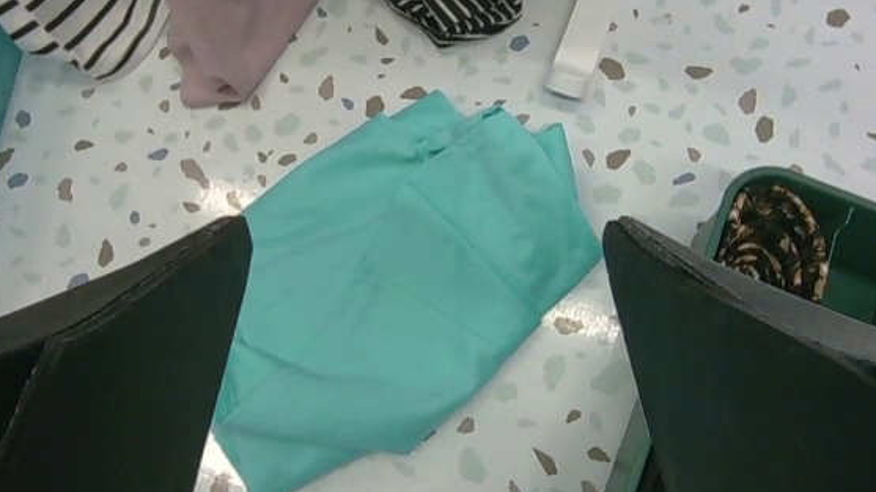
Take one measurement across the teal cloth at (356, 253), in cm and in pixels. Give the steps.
True size ≈ 19.0 cm
Opposite edges: (292, 172), (470, 396)
Size in the image = √((470 − 292)² + (396 − 172)²) = 286 px
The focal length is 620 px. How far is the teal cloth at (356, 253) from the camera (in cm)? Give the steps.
Distance from the camera = focal length × true size / size in the image = 620 × 19.0 / 286 = 41.2 cm
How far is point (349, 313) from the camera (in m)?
0.390
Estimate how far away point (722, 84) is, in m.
0.444
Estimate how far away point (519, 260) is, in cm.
38.2
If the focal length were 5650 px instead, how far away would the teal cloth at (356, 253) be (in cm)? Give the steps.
Distance from the camera = focal length × true size / size in the image = 5650 × 19.0 / 286 = 375.3 cm
